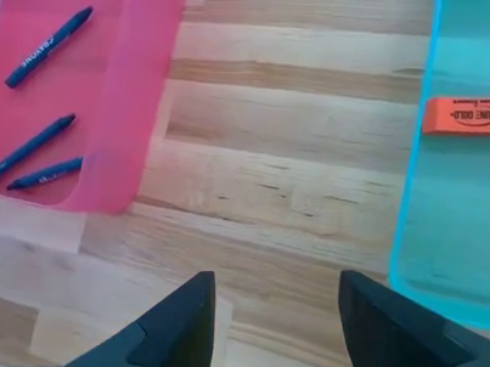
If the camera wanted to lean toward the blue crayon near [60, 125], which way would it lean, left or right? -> Left.
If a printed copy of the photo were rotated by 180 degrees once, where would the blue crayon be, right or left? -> Right.
